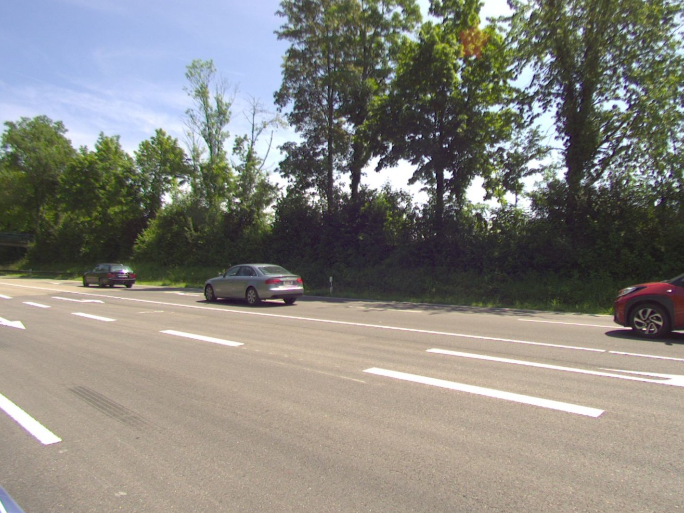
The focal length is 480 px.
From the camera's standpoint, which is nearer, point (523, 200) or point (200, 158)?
point (523, 200)

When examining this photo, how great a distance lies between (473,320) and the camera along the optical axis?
41.4 feet

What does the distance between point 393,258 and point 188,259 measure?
20979mm

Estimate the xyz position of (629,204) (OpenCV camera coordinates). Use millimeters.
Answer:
(11588, -2030, 18620)

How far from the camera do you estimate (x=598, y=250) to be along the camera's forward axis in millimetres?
18312

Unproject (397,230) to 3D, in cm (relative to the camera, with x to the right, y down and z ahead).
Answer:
(319, -143, 2704)

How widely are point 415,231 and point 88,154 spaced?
44.4 meters

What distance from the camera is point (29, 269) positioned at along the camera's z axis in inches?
2755

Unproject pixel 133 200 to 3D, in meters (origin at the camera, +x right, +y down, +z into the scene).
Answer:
(-21.20, -5.52, 50.49)

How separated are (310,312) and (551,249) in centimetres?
1098

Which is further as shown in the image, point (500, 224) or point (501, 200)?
point (501, 200)

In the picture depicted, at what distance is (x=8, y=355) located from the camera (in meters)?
8.33

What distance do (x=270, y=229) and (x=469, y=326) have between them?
83.0 ft

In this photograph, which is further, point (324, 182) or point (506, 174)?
point (324, 182)

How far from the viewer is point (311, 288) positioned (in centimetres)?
1562

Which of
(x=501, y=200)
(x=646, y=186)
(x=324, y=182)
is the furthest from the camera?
(x=324, y=182)

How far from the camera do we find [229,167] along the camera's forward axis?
130ft

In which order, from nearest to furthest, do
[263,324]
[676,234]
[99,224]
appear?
[263,324], [676,234], [99,224]

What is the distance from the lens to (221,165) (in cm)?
4276

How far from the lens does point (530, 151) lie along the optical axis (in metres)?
22.8

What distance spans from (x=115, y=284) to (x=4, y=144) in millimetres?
52549

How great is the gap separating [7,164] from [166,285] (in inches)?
2071

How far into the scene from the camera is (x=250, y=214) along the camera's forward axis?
1420 inches
